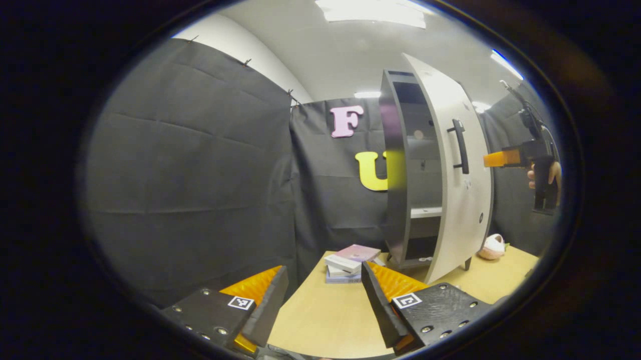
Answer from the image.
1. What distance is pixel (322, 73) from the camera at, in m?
Maybe 2.263 m.
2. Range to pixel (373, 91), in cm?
Somewhere near 270.8 cm.
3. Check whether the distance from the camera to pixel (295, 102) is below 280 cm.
Yes
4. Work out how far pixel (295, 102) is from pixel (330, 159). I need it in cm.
I'd say 99.9 cm.
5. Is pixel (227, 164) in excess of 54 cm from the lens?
Yes
